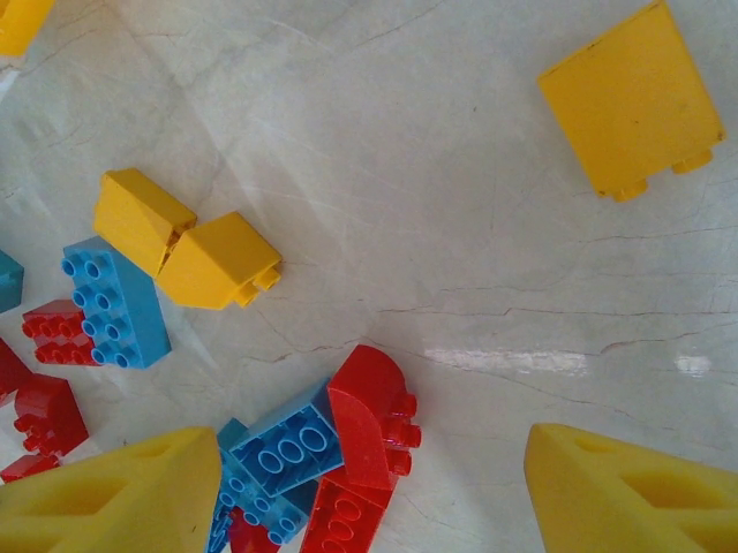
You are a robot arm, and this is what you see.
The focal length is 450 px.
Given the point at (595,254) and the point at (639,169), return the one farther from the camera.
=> The point at (595,254)
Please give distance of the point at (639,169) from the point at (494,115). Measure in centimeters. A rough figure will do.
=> 5 centimetres
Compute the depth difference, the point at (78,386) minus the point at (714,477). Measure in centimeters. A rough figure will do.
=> 22 centimetres
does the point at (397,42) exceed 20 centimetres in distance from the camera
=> No
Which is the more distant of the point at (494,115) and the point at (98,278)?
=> The point at (98,278)
